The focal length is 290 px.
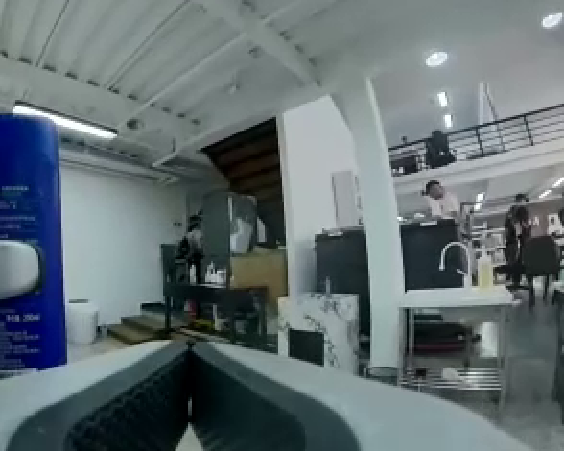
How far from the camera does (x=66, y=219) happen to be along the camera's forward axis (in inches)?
127.87

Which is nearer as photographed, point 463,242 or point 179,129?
point 463,242

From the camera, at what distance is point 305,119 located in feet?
11.318

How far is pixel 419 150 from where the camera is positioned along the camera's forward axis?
7.193 meters

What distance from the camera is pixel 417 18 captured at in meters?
2.071

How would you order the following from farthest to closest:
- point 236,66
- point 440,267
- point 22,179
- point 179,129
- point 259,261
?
point 179,129 > point 259,261 > point 236,66 > point 440,267 > point 22,179

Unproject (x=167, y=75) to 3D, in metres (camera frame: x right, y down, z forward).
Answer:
(-1.047, -1.468, 2.447)

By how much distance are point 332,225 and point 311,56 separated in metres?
1.934

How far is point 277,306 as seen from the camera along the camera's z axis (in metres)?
2.781

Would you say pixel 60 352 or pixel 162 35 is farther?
pixel 162 35

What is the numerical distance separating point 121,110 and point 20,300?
320.0 centimetres

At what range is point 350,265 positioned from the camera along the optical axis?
2.631 metres

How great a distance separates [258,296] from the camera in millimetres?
2581

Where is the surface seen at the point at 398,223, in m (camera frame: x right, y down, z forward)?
(0.883, -0.007, 2.262)

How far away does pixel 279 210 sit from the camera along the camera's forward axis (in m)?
4.493

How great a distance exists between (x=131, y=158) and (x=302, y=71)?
2998 millimetres

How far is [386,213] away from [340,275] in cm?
72.6
